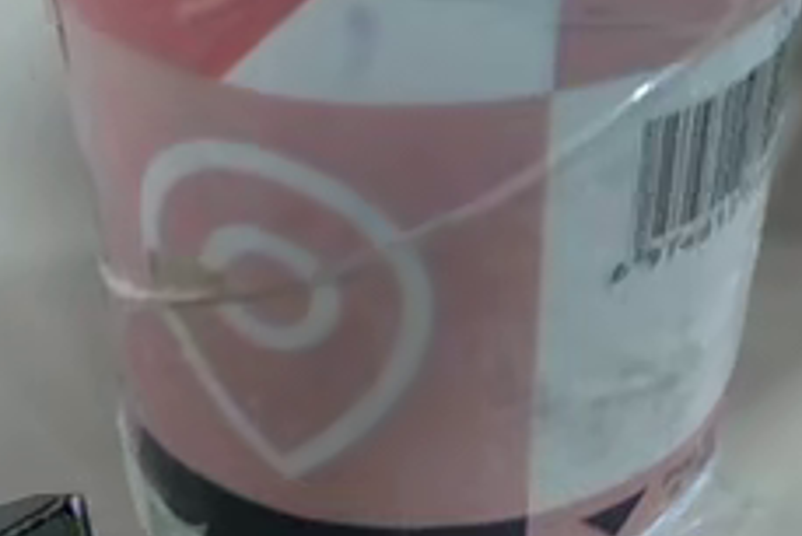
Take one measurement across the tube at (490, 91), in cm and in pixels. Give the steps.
Physical size ≈ 5.3 cm
Opposite edges: (71, 91), (786, 91)
Size in the image = 786 − 71 = 715 px
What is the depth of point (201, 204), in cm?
9.9
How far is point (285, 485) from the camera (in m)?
0.12
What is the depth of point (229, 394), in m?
0.11
